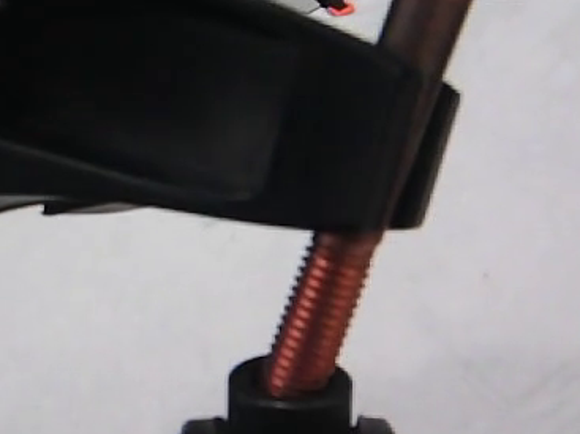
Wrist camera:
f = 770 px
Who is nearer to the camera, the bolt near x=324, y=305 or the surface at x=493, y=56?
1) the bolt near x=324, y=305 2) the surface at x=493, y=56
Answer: 1) the bolt near x=324, y=305
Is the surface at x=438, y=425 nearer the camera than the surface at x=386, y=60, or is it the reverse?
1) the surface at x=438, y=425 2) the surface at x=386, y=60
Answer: 2) the surface at x=386, y=60
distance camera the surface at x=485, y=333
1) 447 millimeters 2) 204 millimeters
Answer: 1) 447 millimeters
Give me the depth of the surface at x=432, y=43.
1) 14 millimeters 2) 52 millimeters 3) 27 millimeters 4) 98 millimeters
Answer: 4) 98 millimeters
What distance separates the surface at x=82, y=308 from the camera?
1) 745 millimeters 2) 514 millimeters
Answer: 2) 514 millimeters
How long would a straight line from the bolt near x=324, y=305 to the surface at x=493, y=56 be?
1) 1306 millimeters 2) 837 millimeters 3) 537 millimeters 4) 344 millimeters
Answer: 3) 537 millimeters
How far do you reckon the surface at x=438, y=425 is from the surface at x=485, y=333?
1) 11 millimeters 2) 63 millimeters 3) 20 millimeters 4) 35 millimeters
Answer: 2) 63 millimeters
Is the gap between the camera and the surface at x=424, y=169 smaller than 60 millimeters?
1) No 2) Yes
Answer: 1) No
